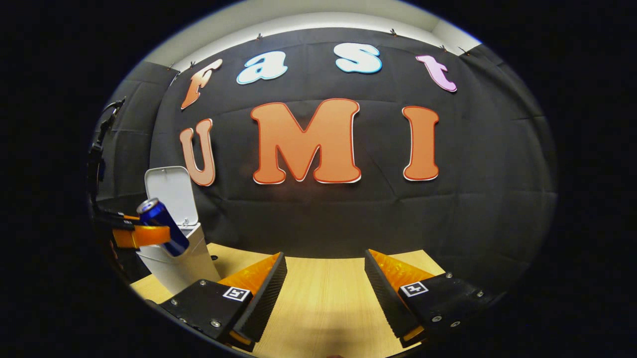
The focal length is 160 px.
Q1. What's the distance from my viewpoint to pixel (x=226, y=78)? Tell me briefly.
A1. 0.465 meters from the camera.

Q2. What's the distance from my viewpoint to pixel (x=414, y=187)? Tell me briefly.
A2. 0.481 meters from the camera.

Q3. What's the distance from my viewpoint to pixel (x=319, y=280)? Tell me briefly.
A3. 0.445 meters from the camera.

